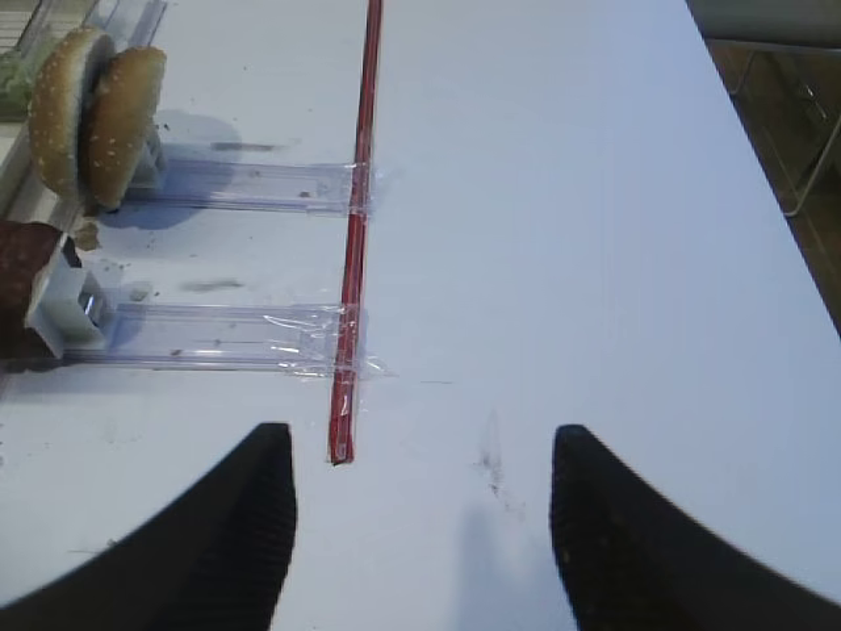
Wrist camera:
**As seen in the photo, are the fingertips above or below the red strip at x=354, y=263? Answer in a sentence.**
The fingertips appear below the red strip at x=354, y=263 in the photo.

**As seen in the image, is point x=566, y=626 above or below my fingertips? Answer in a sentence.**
In the image, point x=566, y=626 is below the fingertips.

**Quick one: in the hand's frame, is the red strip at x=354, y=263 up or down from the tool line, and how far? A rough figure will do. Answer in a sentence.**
It's 4 cm down in the gripper's frame.

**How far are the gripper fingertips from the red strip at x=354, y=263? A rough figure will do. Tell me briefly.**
25 cm.

